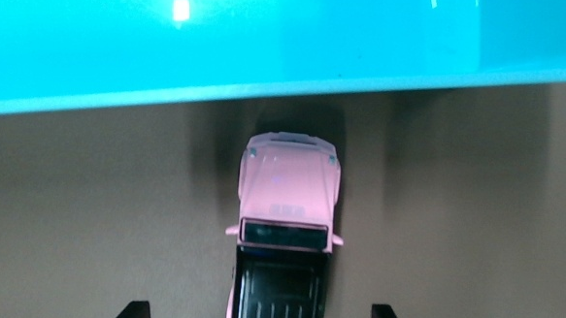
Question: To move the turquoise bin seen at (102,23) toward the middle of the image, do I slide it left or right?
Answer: right

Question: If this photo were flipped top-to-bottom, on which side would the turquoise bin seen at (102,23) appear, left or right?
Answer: left

